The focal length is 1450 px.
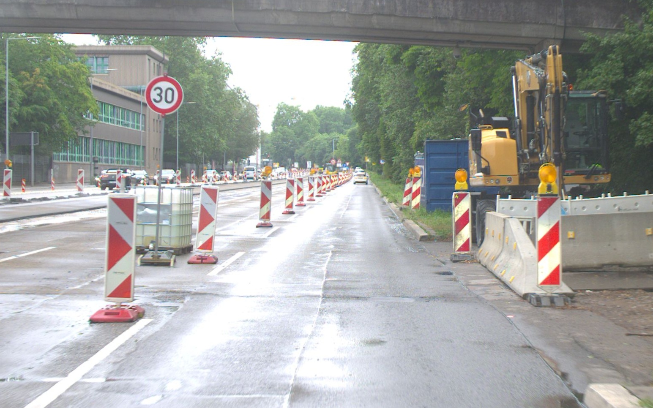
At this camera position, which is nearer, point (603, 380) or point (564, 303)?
point (603, 380)

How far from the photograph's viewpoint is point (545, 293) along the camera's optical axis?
656 inches

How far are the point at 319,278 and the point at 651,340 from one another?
7.24m

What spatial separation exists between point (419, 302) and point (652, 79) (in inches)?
665

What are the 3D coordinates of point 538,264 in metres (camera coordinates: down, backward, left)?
(0.76, -18.33, -2.68)

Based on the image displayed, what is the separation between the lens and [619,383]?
33.8 feet

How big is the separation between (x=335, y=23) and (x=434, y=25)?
7.47ft

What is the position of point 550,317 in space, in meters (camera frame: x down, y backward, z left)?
(1.17, -14.95, -2.32)

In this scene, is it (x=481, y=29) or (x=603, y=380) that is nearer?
(x=603, y=380)

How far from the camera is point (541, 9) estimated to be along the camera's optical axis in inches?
1302

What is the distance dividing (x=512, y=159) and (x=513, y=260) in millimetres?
8652

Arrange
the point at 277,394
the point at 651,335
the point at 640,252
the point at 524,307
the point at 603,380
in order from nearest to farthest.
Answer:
the point at 277,394, the point at 603,380, the point at 651,335, the point at 524,307, the point at 640,252

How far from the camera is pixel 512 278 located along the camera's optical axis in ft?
65.6

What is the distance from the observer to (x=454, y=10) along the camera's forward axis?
33038mm

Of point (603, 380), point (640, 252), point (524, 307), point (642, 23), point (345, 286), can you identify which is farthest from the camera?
point (642, 23)

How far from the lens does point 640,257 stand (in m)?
21.3

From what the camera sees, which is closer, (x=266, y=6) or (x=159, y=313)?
(x=159, y=313)

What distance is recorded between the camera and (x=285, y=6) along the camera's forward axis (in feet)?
108

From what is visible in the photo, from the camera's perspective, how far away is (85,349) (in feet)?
39.3

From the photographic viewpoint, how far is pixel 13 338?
12786 millimetres

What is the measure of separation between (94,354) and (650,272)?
1177 centimetres

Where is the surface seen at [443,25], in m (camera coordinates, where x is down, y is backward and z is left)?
(-4.08, -33.23, -2.70)

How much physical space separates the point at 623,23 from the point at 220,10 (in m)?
9.23
